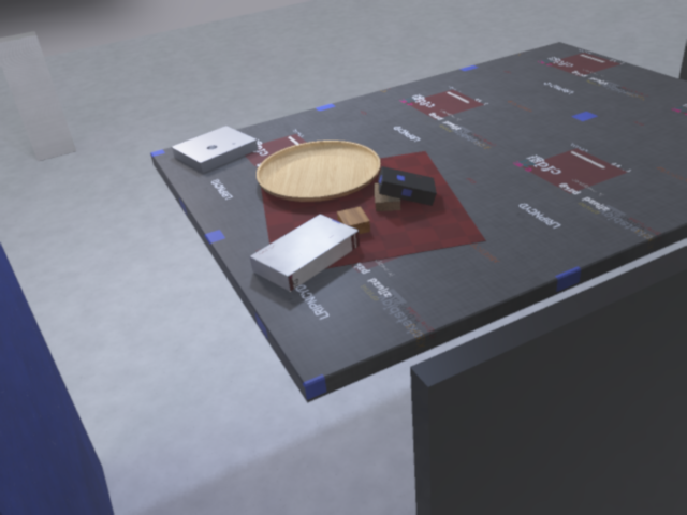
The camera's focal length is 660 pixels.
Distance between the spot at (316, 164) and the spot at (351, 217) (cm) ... 22.8
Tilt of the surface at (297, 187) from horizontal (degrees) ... 0
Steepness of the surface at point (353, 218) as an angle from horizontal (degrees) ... 1
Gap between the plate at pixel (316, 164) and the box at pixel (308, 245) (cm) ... 6.5
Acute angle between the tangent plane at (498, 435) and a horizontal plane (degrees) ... 90
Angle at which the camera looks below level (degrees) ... 34
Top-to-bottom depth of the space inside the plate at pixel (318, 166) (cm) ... 1.7
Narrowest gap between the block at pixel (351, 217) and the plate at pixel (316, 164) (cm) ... 5.3
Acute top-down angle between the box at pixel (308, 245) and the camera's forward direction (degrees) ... 47
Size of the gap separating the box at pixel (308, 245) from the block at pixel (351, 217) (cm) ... 0.6
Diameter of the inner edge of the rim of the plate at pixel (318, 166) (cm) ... 20.5
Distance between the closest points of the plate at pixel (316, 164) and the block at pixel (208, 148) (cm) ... 7.6
